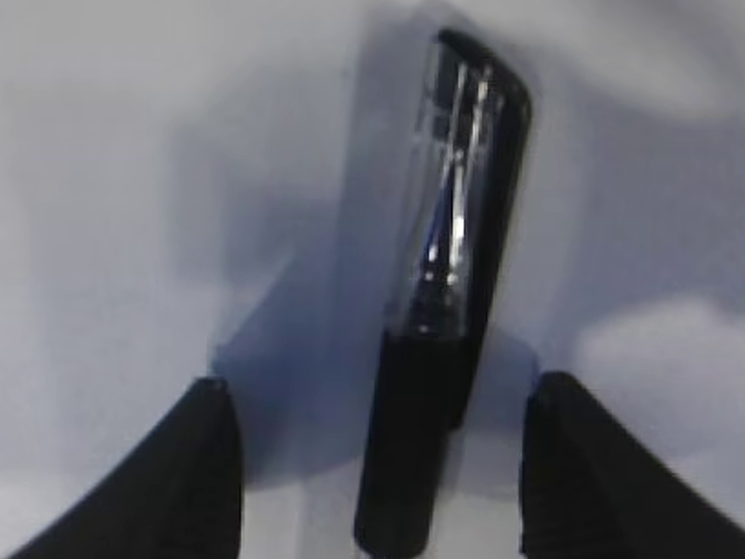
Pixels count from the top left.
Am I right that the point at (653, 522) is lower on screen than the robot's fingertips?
yes
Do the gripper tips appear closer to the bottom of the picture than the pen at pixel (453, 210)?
yes
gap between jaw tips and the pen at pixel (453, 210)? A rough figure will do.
30 millimetres
